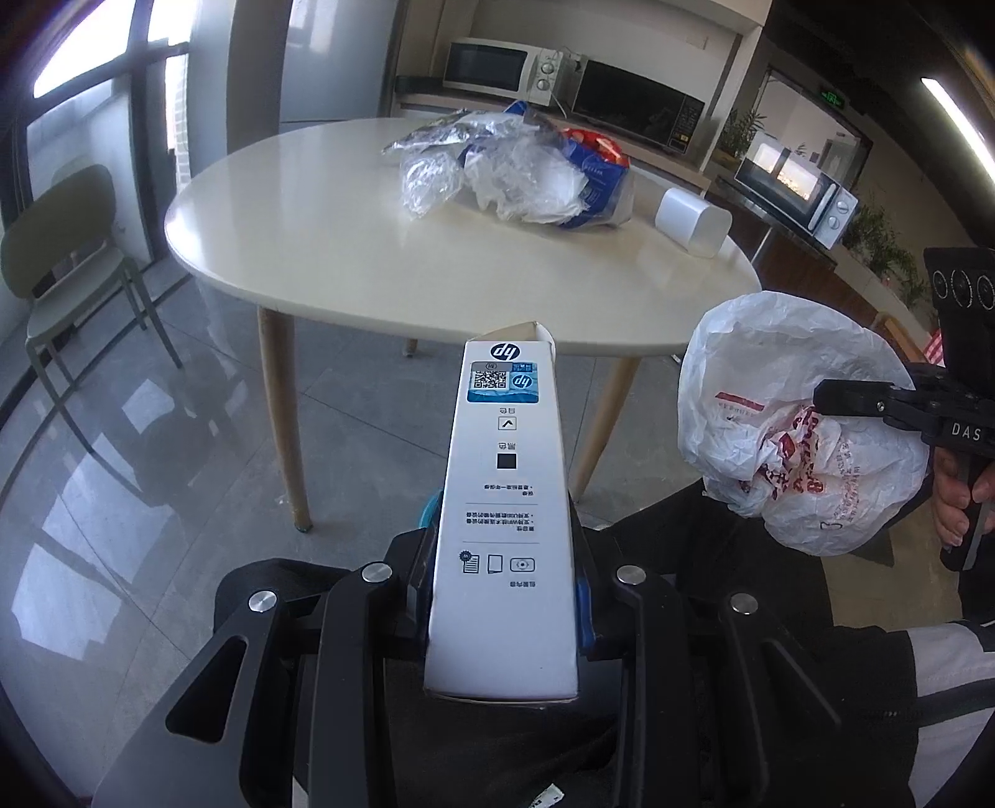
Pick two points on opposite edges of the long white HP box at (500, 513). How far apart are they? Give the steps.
Actual size: about 3.0 cm
Edge pixels: (441, 513), (568, 513)
Apparent size = 568 - 441 = 127 px
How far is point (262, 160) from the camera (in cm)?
33.8
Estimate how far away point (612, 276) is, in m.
0.245
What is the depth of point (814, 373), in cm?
13.7
